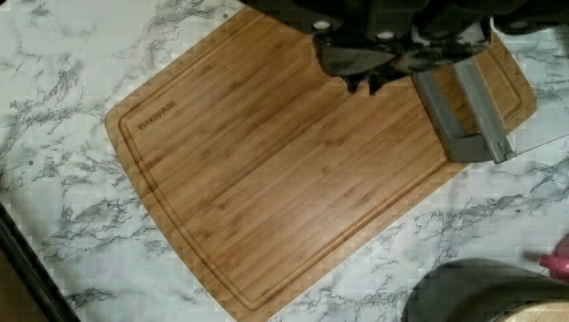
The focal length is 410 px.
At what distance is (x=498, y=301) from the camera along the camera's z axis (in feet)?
1.012

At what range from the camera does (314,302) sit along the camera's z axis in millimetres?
456

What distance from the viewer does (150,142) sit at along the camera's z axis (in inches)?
18.59

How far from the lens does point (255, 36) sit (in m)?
0.474

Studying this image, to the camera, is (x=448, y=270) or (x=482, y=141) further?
(x=448, y=270)

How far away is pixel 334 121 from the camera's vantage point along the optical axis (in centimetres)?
45.9

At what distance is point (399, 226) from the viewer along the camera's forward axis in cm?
46.0

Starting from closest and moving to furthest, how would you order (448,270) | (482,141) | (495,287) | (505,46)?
(495,287) < (482,141) < (448,270) < (505,46)

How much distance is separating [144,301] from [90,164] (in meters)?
0.167

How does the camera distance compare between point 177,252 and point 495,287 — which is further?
point 177,252

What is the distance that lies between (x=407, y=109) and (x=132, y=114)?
311 millimetres

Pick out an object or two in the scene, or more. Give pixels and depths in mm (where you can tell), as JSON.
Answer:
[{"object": "handle", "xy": [463, 113]}, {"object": "bamboo cutting board", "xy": [269, 175], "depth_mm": 459}]

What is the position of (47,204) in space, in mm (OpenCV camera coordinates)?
(-280, 55, 478)

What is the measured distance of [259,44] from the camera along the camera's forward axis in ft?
1.553

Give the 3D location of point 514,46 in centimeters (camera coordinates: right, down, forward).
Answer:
(25.4, -12.5, 47.0)

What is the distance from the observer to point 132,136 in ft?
1.556

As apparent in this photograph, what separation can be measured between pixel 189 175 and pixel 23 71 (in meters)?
0.242

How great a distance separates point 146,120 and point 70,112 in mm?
95
